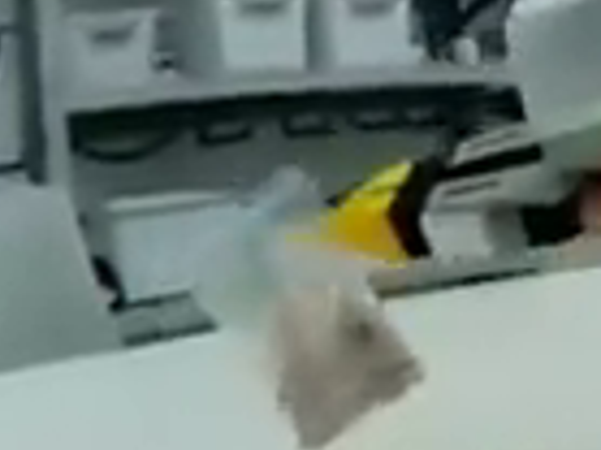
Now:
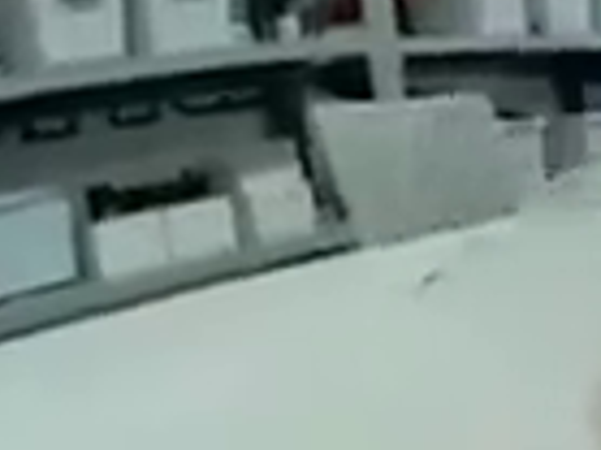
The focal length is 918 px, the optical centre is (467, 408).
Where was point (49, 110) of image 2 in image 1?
[224, 115]
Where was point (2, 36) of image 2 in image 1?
[182, 39]
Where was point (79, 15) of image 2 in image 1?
[261, 23]
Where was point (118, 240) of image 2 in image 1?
[290, 247]
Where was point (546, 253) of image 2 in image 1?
moved
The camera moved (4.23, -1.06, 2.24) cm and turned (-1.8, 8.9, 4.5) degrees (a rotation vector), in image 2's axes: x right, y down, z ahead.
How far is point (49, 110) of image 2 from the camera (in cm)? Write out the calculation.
In image 1: (224, 115)
Lens distortion: too large to triangulate
Depth ≈ 238.3 cm
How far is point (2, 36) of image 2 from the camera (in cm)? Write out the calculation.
In image 1: (182, 39)
Lens distortion: too large to triangulate
Depth ≈ 215.0 cm
